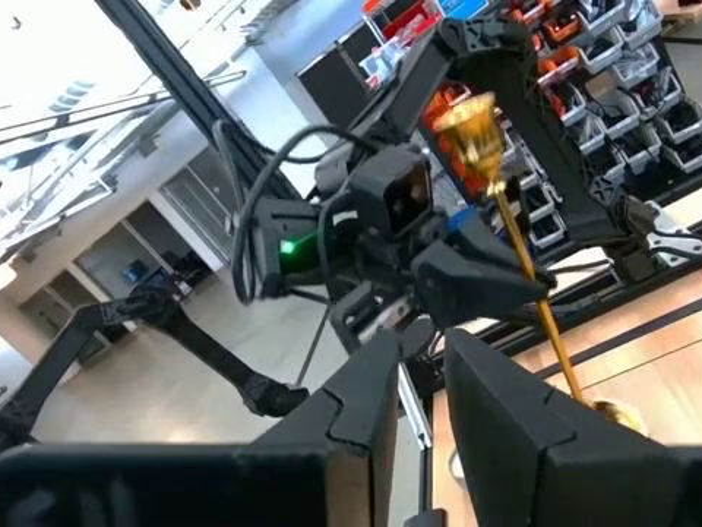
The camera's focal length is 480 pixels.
Please determine how far apart the spot at pixel 176,270 and the spot at pixel 27,287 are. In m, please. 1.6 m
What depth does the camera see the spot at pixel 173,237 at? In m, please. 5.4 m
Depth of the spot at pixel 626,314 minus depth of the spot at pixel 516,387? In m, please. 0.6 m
Is the spot at pixel 183,286 nearer the camera than the spot at pixel 414,494, or is it the reverse? the spot at pixel 414,494
